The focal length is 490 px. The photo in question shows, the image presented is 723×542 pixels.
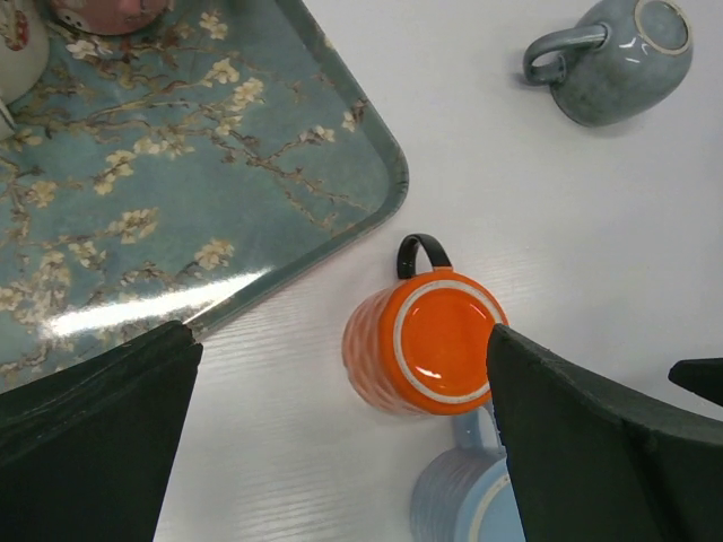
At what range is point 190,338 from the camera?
0.142 meters

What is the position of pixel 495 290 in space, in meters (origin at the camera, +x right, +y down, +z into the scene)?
(0.105, 0.016, 0.385)

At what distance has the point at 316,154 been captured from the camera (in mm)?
366

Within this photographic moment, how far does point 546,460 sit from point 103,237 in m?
0.301

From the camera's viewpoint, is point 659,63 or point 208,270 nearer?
point 208,270

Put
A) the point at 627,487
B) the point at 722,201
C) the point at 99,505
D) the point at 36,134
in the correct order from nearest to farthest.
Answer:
the point at 627,487
the point at 99,505
the point at 36,134
the point at 722,201

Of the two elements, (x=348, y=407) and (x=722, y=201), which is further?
(x=722, y=201)

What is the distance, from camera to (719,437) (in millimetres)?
65

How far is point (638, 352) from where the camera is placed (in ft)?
1.337

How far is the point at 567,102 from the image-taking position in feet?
1.405

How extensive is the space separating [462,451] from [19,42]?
380mm

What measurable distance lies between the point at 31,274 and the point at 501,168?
0.351m

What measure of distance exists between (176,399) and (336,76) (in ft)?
1.016

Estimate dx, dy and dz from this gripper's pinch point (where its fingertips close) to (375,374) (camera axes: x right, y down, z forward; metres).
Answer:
(0.015, 0.042, 0.136)

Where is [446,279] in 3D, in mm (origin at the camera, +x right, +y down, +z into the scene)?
(49, 5, 284)

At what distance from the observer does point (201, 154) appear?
0.341 metres

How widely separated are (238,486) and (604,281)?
328 millimetres

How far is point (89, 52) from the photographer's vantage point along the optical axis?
335 mm

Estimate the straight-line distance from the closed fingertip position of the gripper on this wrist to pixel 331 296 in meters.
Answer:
0.201

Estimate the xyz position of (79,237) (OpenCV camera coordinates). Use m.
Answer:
(-0.180, -0.021, 0.308)

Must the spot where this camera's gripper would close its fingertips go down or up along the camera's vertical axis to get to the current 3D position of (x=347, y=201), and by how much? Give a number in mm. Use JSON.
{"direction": "up", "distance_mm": 70}

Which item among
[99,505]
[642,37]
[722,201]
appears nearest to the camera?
[99,505]

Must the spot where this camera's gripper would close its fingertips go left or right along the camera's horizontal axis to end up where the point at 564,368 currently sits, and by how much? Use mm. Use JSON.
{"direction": "right", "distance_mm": 50}

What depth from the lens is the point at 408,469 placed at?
1.104 ft

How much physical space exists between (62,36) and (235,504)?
0.334 m

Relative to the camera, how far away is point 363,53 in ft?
1.315
